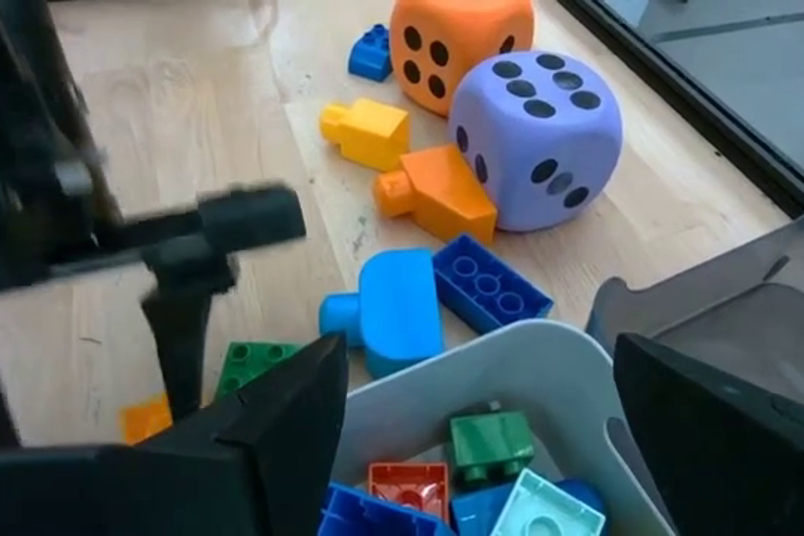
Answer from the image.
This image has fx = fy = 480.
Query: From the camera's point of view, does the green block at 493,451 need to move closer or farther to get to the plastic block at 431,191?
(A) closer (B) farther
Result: B
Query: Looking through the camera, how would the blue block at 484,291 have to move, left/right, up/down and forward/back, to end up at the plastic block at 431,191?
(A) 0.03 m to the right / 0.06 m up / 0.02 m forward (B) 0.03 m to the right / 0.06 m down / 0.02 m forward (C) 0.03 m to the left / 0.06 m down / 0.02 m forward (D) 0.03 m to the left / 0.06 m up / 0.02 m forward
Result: D
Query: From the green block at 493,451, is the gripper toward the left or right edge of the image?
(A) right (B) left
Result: B
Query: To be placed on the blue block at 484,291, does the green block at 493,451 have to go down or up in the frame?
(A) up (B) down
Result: A
